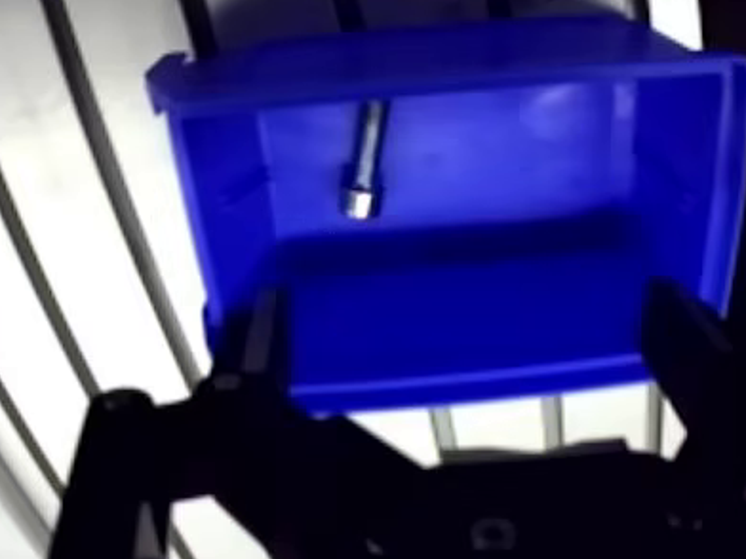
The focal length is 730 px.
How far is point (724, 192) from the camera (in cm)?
18.7
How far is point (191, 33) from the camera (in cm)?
24.4
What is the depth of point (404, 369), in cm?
22.2
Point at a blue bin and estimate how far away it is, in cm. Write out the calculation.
Pixel: (687, 154)
Edge pixels: (446, 27), (484, 399)
Apparent span = sqrt((484 - 446)^2 + (399 - 27)^2) = 374 px
Actual span ≈ 11.4 cm
Distance = focal length * actual span / apparent span = 730 * 11.4 / 374 = 22.3 cm
